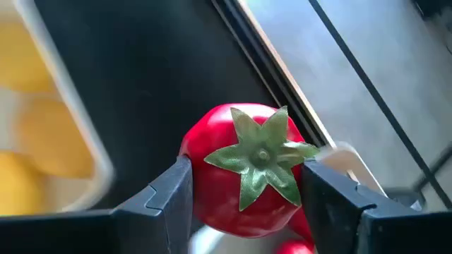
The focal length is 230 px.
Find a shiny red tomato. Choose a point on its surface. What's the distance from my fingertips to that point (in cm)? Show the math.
Where the fingertips would meet: pixel (251, 166), depth ~ 10.9 cm
Shiny red tomato: pixel (241, 205), depth ~ 9.7 cm
Forward = object depth - fingertip depth = 9.7 - 10.9 = -1.2 cm
Right of the fingertips ~ -0.5 cm
Down from the fingertips ~ 1.4 cm
Straight-line distance = sqrt(forward**2 + right**2 + down**2) = sqrt((-1.2)**2 + (-0.5)**2 + 1.4**2) = 1.9 cm
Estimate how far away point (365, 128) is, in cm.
150.9
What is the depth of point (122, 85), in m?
0.261
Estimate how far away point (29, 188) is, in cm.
17.9
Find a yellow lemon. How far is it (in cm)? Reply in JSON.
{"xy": [51, 140], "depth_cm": 18.3}
